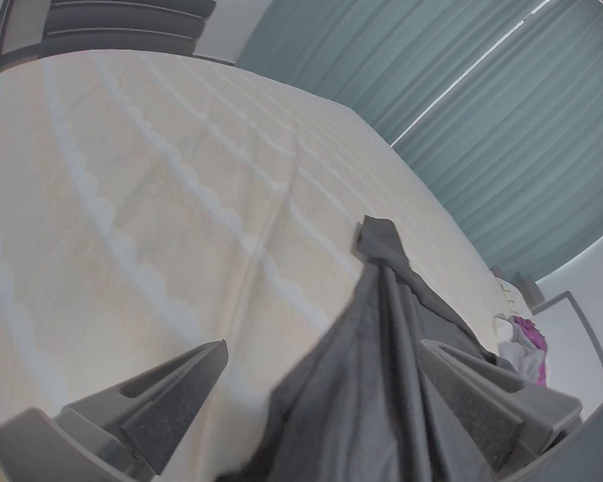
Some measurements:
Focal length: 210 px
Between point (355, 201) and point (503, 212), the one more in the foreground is point (355, 201).
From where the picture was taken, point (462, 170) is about 115.0 centimeters away.
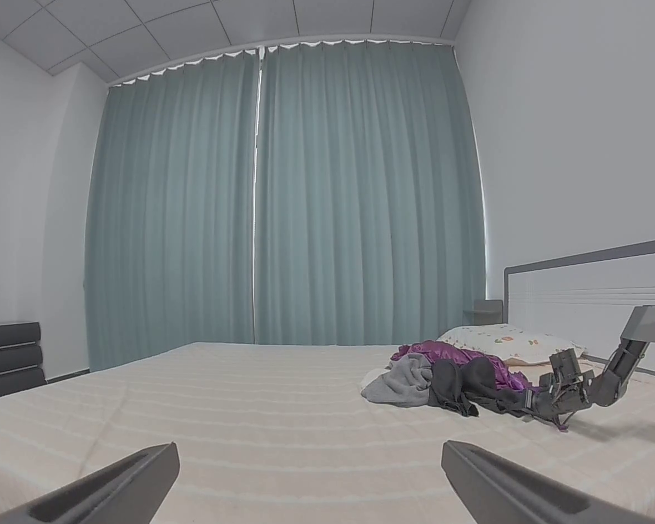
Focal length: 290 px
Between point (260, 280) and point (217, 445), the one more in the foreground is point (217, 445).
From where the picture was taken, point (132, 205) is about 212.6 centimeters away.
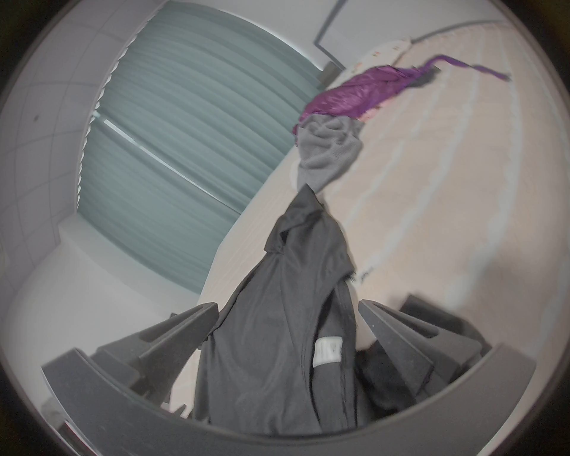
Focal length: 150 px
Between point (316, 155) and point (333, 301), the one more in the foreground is point (333, 301).
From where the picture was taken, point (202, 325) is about 7.0 centimeters away.
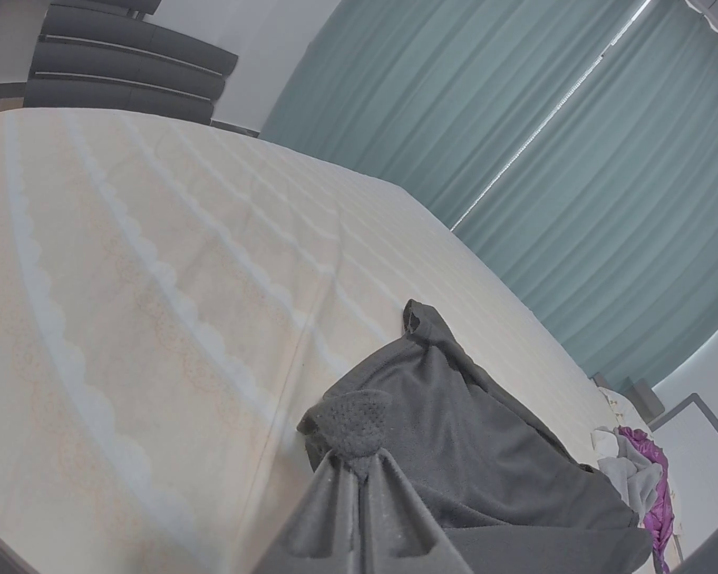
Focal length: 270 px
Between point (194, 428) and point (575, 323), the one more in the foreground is point (194, 428).
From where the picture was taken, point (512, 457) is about 22.3 centimeters away.
